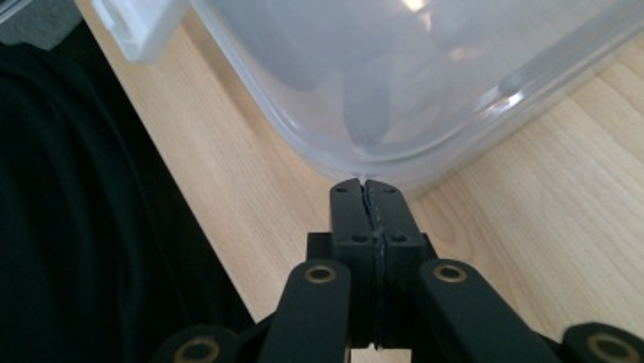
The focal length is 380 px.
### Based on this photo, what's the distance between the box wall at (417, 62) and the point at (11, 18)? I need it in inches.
55.7 in

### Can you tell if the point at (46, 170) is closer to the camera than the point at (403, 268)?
No

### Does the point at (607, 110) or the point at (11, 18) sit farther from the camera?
The point at (11, 18)

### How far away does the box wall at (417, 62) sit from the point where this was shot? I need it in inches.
8.7 in

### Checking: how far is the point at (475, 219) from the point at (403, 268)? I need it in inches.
5.5 in

